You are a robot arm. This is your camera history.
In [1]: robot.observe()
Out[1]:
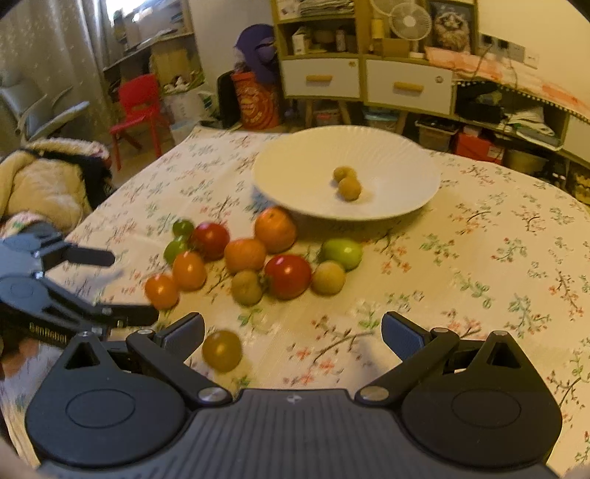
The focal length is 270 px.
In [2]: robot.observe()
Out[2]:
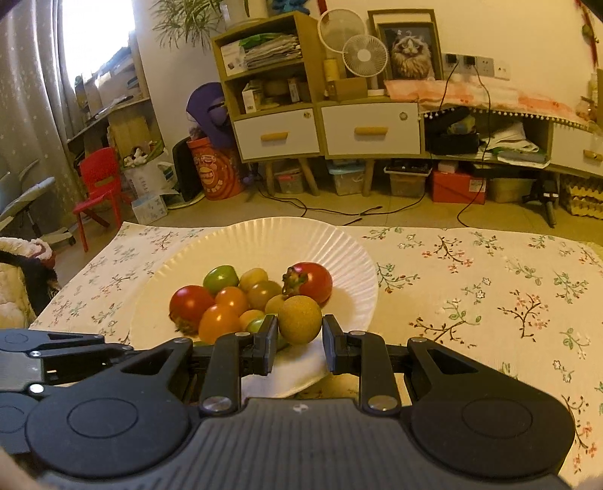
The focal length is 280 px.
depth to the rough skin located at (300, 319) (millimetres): 136
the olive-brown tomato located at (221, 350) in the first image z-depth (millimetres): 175
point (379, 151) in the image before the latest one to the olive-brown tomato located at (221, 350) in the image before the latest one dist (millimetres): 304
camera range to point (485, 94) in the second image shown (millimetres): 709
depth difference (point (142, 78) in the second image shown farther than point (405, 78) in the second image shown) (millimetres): 393
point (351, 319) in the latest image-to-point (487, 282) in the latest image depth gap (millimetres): 30
